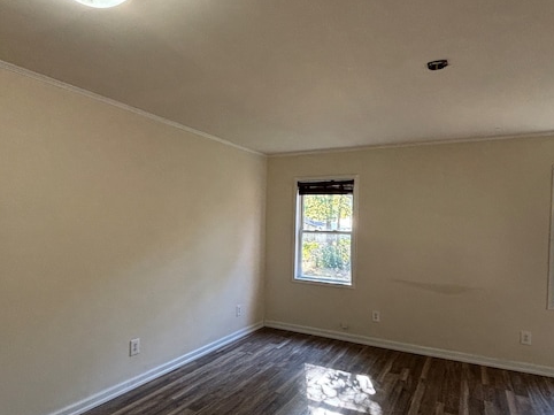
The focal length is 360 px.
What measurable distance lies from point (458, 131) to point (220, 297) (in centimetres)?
309

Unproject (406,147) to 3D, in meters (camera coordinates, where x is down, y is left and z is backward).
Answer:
(-0.68, -1.50, -4.24)

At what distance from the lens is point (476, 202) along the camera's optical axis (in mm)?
3863

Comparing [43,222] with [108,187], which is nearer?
[43,222]

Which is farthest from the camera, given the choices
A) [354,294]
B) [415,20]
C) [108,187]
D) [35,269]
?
[354,294]

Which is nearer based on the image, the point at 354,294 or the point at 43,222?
the point at 43,222

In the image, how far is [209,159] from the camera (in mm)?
4003

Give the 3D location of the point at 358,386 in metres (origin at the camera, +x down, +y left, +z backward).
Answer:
(1.62, -0.73, -3.11)

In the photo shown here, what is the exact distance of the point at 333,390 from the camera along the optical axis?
3.04 m

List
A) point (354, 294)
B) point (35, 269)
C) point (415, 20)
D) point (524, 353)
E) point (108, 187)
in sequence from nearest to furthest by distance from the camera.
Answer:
point (415, 20) → point (35, 269) → point (108, 187) → point (524, 353) → point (354, 294)

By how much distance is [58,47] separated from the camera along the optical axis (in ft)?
6.80

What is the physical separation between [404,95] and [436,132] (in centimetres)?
124

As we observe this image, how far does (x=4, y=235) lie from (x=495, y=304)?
14.4 ft

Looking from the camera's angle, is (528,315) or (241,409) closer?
(241,409)

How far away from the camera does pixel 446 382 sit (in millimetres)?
3253

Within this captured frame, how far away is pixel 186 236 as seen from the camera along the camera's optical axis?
12.0ft

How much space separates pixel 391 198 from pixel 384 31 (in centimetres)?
271

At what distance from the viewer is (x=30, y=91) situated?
2.40m

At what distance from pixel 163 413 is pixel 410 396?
2.04m

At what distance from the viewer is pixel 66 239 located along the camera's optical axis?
2.56 meters

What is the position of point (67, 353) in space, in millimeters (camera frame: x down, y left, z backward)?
(1066, 1526, -2520)

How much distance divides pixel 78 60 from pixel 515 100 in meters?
3.01

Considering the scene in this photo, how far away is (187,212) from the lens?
368cm
